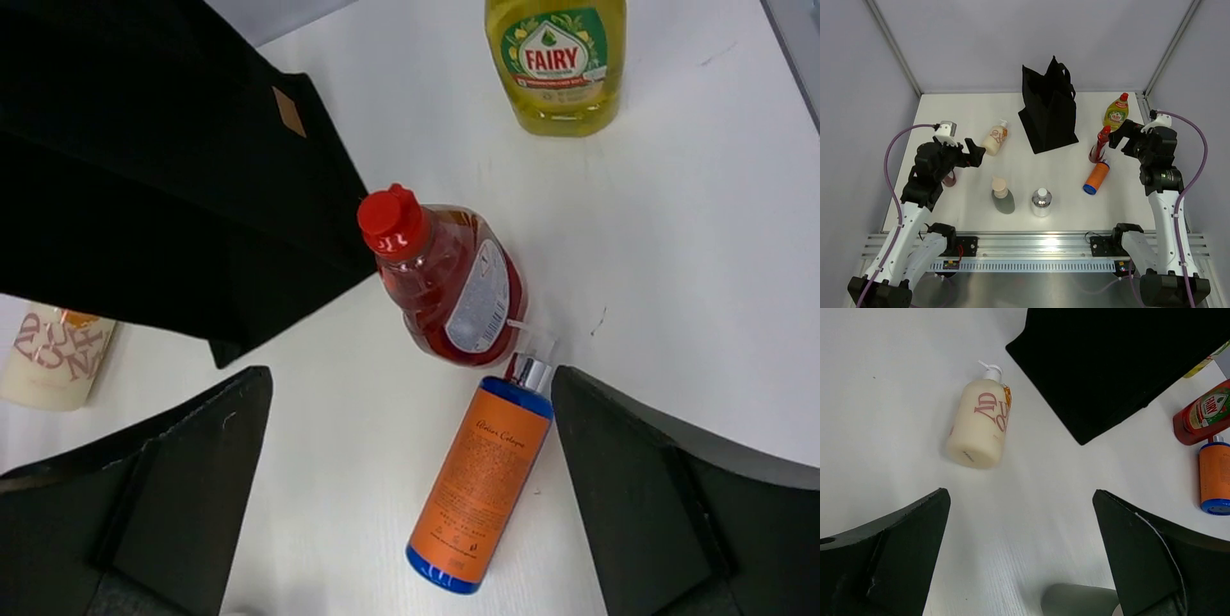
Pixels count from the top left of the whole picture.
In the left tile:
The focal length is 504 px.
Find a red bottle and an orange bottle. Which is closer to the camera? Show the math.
Red bottle: pixel (449, 284), depth ~ 25.8 cm
Orange bottle: pixel (486, 479), depth ~ 32.0 cm
Comparison: 25.8 < 32.0
Closer: red bottle
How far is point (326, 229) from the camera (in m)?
0.42
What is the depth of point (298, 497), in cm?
42.2
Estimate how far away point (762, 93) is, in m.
0.37
